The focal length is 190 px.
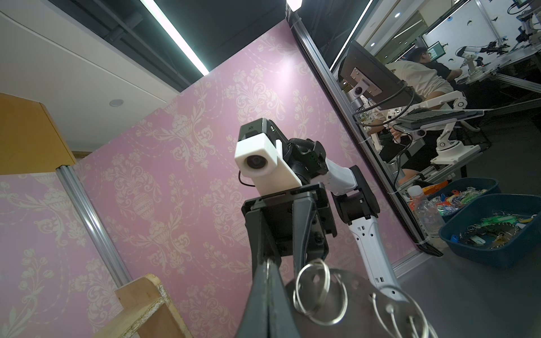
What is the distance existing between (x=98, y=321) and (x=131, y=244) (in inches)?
8.69

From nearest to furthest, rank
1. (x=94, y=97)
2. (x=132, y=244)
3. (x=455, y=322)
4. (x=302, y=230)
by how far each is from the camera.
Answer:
1. (x=302, y=230)
2. (x=455, y=322)
3. (x=132, y=244)
4. (x=94, y=97)

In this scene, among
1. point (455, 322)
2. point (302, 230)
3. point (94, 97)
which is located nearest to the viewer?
point (302, 230)

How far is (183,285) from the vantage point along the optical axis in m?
0.725

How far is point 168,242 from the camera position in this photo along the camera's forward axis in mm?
727

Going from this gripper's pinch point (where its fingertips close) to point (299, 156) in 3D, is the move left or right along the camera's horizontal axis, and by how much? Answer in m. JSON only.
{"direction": "right", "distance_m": 0.054}

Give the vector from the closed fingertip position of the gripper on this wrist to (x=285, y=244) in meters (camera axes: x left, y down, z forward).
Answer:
(-0.020, 0.033, 0.123)

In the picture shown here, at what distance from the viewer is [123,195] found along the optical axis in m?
0.729

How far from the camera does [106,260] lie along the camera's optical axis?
699 mm

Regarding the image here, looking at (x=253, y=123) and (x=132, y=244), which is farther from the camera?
(x=132, y=244)

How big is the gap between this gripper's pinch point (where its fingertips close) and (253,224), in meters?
0.104

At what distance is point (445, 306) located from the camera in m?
0.487

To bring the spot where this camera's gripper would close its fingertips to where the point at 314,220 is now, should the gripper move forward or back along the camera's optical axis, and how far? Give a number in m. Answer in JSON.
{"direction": "forward", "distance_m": 0.100}

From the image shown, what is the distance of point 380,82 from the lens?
55.5 centimetres

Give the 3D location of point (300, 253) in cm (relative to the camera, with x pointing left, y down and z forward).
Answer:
(-2.7, 6.8, 15.7)

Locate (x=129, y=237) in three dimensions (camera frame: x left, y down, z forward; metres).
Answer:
(0.536, 0.258, 0.730)

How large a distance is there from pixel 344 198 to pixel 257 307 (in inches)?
18.44

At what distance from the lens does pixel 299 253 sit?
6.20 inches

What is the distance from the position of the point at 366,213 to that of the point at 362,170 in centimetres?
27.6

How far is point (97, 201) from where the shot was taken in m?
0.732

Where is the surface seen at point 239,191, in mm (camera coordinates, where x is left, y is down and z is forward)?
(108, 90, 716)

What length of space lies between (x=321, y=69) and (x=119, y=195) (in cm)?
87.3

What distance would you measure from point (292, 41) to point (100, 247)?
3.287 feet

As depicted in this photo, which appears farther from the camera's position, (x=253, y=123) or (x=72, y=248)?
(x=72, y=248)

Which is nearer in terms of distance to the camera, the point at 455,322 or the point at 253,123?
the point at 253,123

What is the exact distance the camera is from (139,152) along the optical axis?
72.6 centimetres

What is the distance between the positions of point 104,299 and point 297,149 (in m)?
0.822
